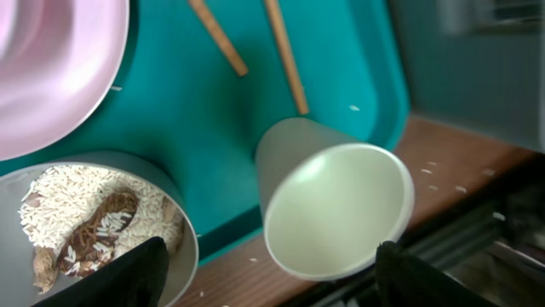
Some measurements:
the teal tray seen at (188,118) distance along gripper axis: 10.4 cm.
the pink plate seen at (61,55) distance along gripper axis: 8.3 cm.
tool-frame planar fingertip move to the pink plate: Left: 11.2 cm, up: 5.5 cm.
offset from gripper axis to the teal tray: Left: 5.6 cm, up: 1.3 cm.
